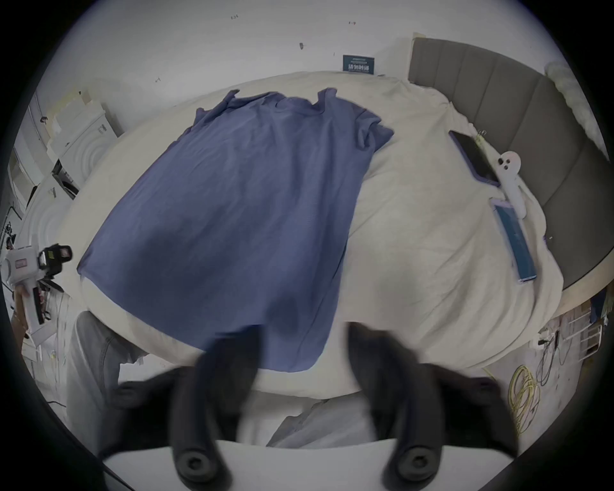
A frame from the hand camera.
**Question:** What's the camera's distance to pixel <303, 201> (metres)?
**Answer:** 0.216

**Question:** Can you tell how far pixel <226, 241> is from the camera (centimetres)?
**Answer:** 20.0

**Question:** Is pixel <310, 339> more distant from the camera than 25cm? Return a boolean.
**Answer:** False

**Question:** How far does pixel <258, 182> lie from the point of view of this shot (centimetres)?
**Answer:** 24.1

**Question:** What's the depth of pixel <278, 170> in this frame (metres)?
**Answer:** 0.249

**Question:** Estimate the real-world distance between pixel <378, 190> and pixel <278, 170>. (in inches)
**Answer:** 5.6

